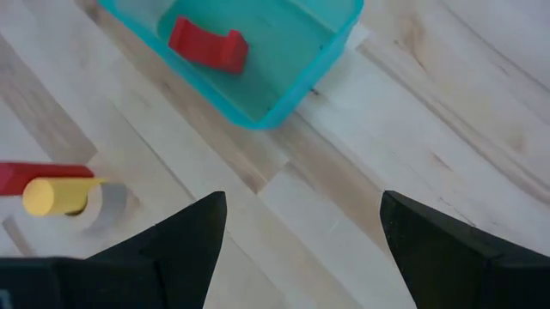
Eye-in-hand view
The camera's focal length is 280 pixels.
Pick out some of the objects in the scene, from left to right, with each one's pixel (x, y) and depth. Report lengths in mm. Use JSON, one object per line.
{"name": "red toy block", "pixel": [15, 177], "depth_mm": 210}
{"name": "yellow cylinder block", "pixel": [42, 196], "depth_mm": 216}
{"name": "red toy block", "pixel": [229, 53], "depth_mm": 231}
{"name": "teal plastic bin", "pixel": [293, 44], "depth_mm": 255}

